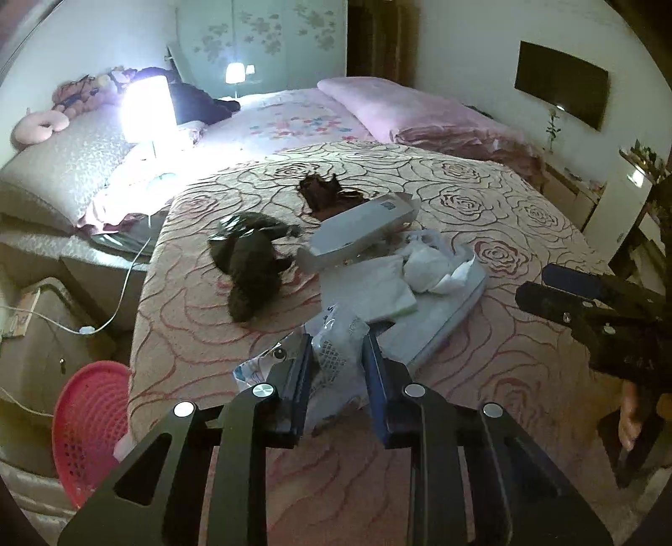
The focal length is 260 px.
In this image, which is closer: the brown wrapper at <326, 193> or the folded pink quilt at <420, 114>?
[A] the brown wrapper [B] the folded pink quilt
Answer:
[A] the brown wrapper
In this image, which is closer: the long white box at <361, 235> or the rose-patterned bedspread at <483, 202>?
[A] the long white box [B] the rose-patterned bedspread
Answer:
[A] the long white box
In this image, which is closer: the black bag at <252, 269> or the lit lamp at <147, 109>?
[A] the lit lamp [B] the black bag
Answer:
[B] the black bag
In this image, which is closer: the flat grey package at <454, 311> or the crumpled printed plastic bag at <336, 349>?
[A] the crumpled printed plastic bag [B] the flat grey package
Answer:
[A] the crumpled printed plastic bag
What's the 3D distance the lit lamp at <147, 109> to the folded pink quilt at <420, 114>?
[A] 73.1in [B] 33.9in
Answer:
[B] 33.9in
